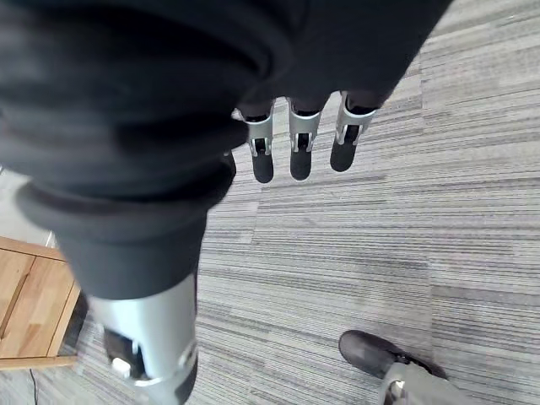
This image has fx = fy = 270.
<question>Depth-wise, the surface at (46, 325) or the surface at (168, 166): which comes first?</question>
<answer>surface at (168, 166)</answer>
<question>Guess how far the surface at (487, 278) is from the lens. Measure in m.</question>
<answer>0.453</answer>
<question>Quick check: how far is the surface at (308, 358) from the surface at (239, 83)? Measure in m.</question>
<answer>0.609</answer>
<question>From where the camera is, is the surface at (126, 292) the more distant one compared to the surface at (522, 299)? Return a boolean.</question>
<answer>False</answer>
<question>Of the two, the surface at (308, 358) and the surface at (239, 83), which is closest to the camera?</question>
<answer>surface at (239, 83)</answer>
